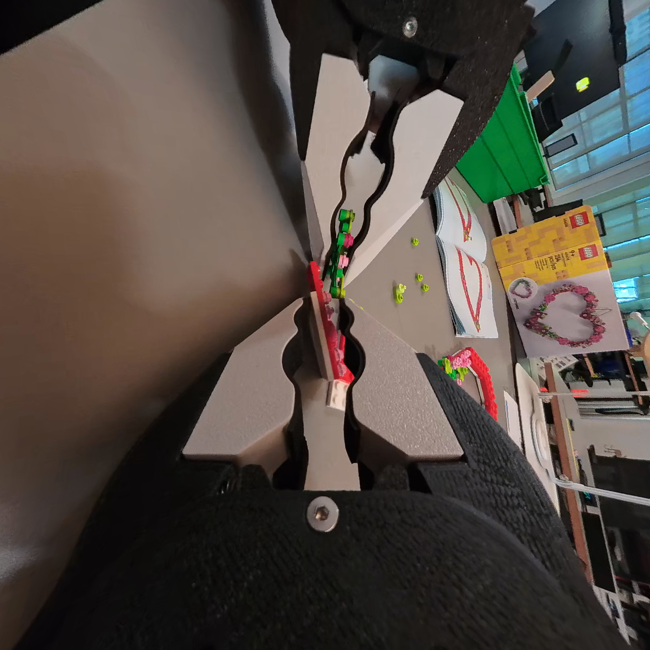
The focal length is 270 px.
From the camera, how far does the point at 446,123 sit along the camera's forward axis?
122 mm

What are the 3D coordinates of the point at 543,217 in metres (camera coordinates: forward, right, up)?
(3.298, 2.639, 1.304)

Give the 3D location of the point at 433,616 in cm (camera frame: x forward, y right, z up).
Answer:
(3.9, 1.6, -4.2)

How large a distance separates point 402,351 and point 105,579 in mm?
87

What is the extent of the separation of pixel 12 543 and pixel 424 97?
8.10 inches

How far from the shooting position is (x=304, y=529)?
4.8 centimetres

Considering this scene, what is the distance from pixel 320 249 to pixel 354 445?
0.359ft

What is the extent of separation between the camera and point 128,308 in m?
0.100

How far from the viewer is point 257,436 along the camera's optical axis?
6.8 centimetres

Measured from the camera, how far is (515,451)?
0.212ft

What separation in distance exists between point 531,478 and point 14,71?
0.631 feet

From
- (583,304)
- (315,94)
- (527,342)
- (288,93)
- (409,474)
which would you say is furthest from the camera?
(527,342)

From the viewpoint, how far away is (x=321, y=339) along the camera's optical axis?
144 millimetres

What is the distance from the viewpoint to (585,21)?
355.5 cm

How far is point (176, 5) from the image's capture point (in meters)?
0.141

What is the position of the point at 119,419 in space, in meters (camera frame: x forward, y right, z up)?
(0.092, -0.069, -0.032)

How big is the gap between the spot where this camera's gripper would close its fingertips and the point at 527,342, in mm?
552

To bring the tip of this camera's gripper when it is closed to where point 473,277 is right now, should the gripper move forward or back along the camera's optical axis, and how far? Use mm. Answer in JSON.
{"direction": "forward", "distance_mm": 227}

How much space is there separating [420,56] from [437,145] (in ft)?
0.115

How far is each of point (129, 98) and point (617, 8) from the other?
6515 mm

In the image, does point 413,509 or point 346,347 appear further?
point 346,347

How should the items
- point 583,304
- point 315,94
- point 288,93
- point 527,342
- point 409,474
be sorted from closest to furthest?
point 409,474, point 315,94, point 288,93, point 583,304, point 527,342

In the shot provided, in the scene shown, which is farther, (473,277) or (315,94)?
(473,277)

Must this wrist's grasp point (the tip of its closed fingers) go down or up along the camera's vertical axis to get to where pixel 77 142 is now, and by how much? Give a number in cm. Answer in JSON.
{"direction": "up", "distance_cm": 5.3}

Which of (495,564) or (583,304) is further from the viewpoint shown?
(583,304)

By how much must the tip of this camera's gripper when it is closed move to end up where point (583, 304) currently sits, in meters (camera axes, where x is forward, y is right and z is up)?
(0.309, 0.439, 0.022)

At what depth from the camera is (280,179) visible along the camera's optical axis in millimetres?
168
